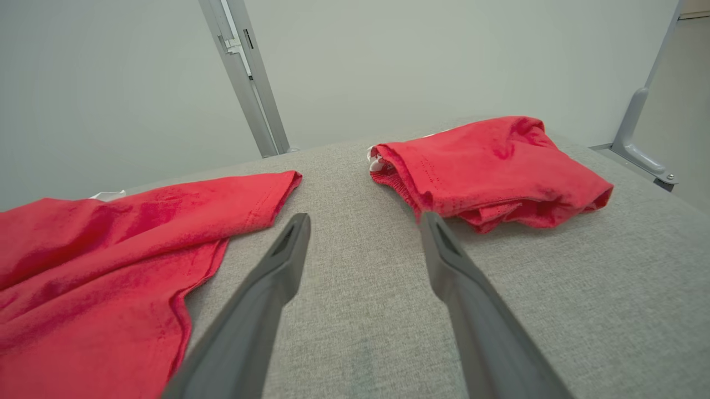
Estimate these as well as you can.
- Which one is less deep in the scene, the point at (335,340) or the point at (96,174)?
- The point at (335,340).
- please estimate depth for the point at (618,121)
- 30 inches.
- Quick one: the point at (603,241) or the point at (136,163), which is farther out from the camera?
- The point at (136,163).
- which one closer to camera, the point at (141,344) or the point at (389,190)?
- The point at (141,344).
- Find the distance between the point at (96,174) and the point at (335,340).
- 31 inches.
